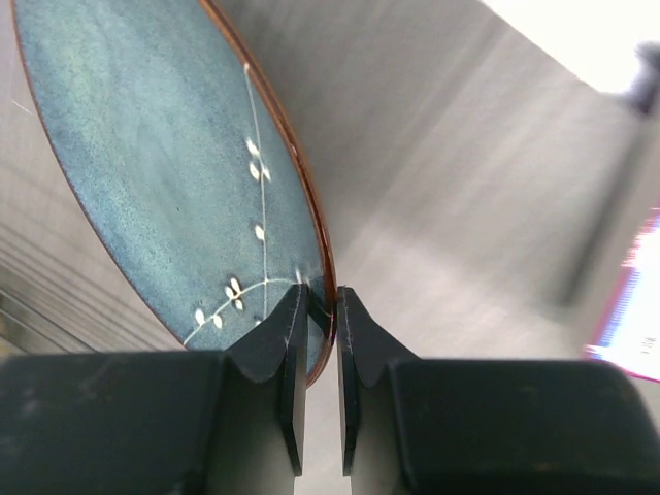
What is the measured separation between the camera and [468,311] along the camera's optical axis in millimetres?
224

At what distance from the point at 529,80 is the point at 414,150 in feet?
0.182

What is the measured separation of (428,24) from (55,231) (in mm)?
270

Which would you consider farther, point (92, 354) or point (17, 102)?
point (17, 102)

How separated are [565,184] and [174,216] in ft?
0.605

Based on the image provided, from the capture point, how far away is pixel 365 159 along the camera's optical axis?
20.1 centimetres

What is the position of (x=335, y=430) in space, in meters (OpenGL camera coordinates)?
(0.003, -0.134, -0.293)

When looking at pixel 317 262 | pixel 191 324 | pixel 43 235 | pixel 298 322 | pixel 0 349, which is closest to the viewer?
pixel 298 322

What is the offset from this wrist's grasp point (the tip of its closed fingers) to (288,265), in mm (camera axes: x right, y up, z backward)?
(-14, 11, -7)

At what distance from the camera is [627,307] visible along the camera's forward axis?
0.167m

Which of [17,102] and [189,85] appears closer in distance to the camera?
[189,85]

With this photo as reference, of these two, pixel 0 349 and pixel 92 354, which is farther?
pixel 0 349

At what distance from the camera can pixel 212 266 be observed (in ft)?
0.646

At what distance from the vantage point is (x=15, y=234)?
0.947ft

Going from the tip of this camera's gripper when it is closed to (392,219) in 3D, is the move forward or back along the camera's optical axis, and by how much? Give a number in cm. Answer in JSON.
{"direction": "forward", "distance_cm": 6.1}

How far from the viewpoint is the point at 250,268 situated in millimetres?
179

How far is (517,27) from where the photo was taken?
0.531ft

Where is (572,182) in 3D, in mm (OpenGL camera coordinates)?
(110, 30, -182)

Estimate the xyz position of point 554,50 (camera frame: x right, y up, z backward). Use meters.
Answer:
(0.090, 0.080, -0.162)

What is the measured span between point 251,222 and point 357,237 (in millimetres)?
76

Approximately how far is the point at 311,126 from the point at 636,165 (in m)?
0.146

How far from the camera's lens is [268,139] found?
0.430 feet

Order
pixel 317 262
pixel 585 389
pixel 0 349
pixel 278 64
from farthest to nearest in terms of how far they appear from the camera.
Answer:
pixel 0 349 → pixel 278 64 → pixel 317 262 → pixel 585 389

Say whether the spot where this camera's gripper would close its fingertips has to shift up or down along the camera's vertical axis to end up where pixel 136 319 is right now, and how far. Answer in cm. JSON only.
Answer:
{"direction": "down", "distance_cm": 3.5}

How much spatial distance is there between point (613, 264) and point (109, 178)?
24.1 centimetres

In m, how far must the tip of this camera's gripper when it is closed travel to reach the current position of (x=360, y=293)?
0.089

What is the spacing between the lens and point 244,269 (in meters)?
0.181
